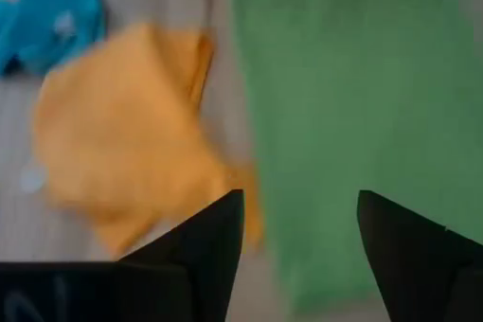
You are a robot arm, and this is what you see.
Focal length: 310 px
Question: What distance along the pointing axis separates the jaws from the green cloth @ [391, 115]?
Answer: Approx. 12.0 cm

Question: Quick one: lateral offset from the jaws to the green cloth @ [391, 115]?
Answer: 7.0 cm to the right

